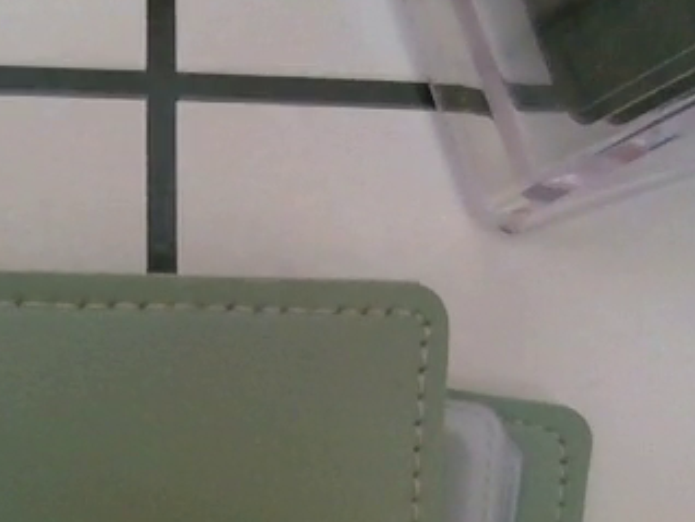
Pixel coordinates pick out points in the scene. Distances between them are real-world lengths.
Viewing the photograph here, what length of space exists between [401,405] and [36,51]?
61mm

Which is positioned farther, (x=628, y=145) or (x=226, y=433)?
(x=628, y=145)

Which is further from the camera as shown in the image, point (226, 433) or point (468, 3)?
point (468, 3)

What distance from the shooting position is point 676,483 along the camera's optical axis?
114 millimetres

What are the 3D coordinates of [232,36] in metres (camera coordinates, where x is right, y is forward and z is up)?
(-0.015, 0.112, 0.028)

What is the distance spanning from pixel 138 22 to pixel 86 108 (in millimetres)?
13

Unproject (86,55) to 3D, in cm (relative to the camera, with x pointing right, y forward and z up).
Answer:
(-3.2, 10.7, 2.5)

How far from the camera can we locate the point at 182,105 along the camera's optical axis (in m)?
0.108

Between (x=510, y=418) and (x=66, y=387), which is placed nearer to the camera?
(x=66, y=387)

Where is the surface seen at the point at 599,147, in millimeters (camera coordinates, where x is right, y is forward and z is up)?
(32, 116, 14)

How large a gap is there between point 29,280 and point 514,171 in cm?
6.4

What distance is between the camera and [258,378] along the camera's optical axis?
84mm

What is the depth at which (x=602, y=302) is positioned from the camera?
0.117m

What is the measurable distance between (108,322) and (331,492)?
28mm

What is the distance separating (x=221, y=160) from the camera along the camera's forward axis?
108 millimetres

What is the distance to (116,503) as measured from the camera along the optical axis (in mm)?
80

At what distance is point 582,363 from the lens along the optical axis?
0.375 feet

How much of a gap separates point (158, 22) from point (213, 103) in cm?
1.2

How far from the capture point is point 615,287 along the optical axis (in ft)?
0.385

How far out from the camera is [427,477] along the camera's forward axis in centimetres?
8.9

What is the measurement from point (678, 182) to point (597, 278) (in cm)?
1.8
